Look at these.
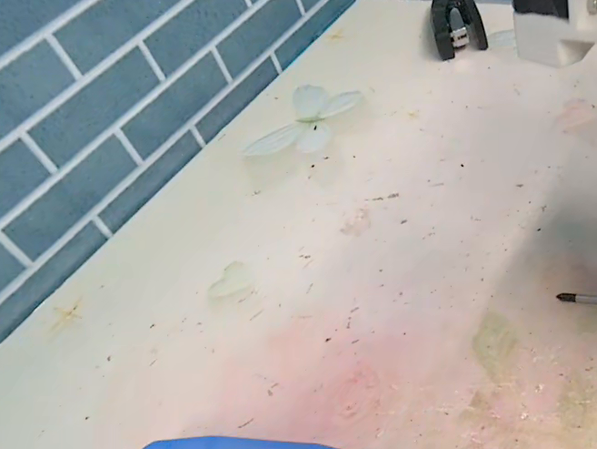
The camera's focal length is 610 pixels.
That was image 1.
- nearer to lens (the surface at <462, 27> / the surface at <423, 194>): the surface at <423, 194>
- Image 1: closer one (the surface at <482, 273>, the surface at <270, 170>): the surface at <482, 273>
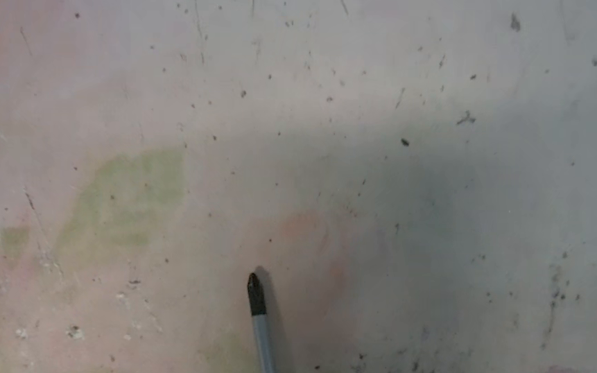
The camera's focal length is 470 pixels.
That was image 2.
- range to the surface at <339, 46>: 6.5 inches
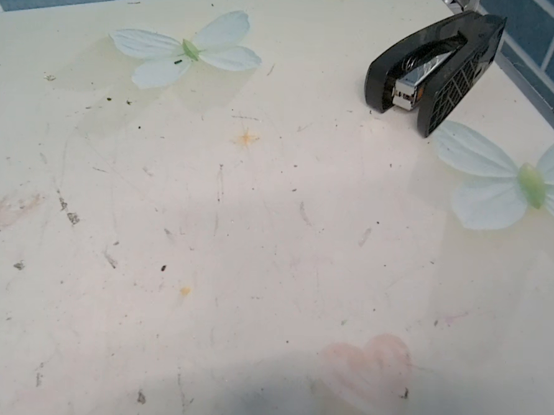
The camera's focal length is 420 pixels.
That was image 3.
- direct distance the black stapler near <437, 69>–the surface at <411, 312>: 6.0 inches
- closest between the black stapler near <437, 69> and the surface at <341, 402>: the surface at <341, 402>
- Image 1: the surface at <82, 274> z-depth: 22.6 inches
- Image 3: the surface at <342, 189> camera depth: 9.2 inches
